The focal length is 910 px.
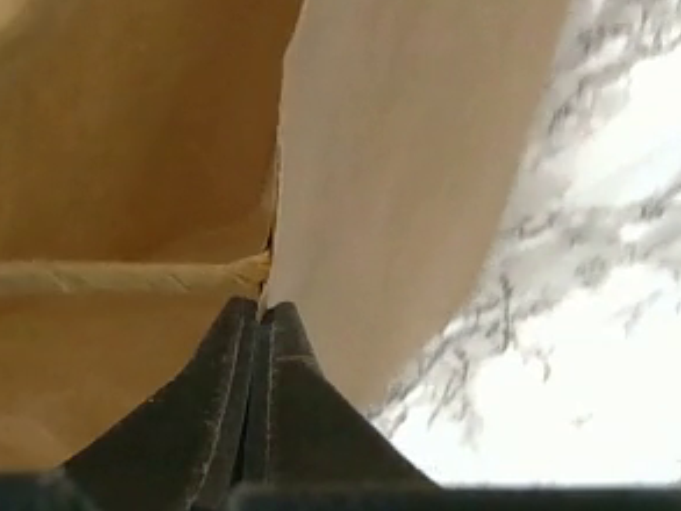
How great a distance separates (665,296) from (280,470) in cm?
35.8

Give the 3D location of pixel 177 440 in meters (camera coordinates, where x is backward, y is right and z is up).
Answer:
(-0.090, -0.016, -0.018)

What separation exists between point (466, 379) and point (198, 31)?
248 mm

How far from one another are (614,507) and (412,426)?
441 mm

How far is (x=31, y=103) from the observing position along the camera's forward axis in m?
0.237

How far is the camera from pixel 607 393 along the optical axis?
0.427 metres

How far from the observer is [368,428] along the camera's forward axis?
94mm

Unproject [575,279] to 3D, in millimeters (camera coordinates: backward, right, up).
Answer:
(-422, 107, -11)

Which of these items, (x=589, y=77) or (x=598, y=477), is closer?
(x=589, y=77)

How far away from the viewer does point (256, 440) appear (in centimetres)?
9.2

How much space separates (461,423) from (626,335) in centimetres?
9.2

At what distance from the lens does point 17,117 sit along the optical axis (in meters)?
0.235

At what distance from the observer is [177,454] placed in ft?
0.284

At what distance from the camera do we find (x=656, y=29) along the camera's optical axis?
389 mm

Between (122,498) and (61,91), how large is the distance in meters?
0.189

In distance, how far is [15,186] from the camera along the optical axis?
242mm

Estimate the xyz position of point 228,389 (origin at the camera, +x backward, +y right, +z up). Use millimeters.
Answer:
(-106, -13, -15)

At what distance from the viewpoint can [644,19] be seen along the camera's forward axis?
0.390 meters
